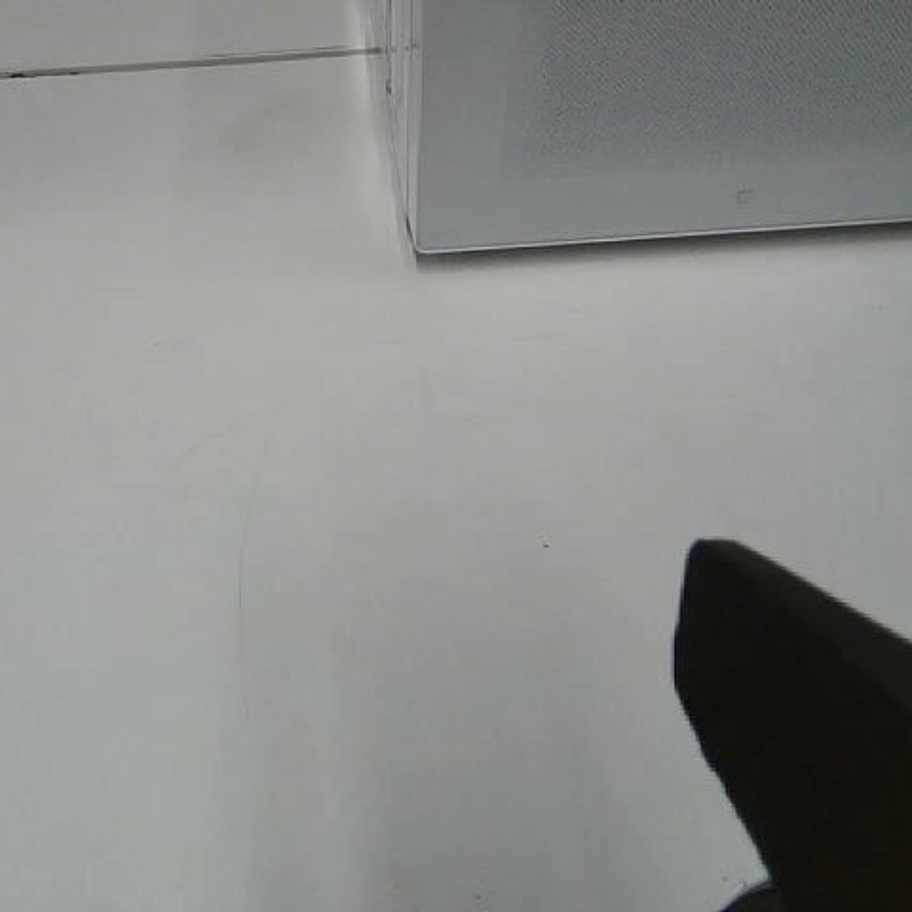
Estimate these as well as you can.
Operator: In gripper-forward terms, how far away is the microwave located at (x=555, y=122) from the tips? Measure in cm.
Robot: 36.6 centimeters
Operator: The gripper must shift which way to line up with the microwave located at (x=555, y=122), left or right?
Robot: right
